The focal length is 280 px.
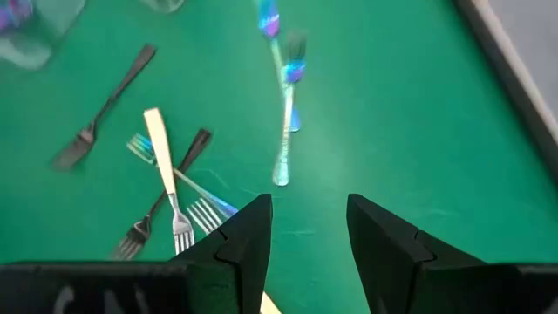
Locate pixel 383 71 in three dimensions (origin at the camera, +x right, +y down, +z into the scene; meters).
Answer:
(0.143, -0.121, 0.396)

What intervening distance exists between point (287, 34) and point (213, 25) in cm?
10.8

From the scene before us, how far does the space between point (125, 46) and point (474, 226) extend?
0.532 meters

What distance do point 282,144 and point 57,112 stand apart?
1.025 ft

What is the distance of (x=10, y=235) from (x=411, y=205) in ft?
1.698

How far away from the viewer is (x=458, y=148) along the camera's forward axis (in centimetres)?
37.6

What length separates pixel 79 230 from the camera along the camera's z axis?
36.0 centimetres

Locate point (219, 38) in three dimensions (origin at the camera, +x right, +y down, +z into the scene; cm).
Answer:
(-8.9, -17.0, 40.2)

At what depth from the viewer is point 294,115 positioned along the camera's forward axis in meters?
0.386

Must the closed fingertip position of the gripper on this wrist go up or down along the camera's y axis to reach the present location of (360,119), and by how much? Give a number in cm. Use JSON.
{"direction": "up", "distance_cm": 7.0}

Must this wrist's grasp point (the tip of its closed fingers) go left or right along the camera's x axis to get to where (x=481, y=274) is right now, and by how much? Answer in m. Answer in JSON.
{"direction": "right", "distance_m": 0.020}

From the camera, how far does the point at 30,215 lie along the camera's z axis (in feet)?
1.193

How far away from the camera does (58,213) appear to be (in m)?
0.364

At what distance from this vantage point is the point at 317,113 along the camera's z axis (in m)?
0.387

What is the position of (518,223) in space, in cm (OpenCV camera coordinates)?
(30.4, 8.5, 35.8)

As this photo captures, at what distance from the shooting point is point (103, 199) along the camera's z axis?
1.201 ft

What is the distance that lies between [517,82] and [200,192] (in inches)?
17.71

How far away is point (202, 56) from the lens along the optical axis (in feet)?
1.302

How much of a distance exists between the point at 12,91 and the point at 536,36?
2.438 ft

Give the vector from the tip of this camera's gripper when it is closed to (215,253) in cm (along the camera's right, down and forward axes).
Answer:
(-2.5, 0.3, -4.7)

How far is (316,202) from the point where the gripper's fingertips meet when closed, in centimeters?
26.3

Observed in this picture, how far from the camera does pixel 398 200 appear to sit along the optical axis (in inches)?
14.40
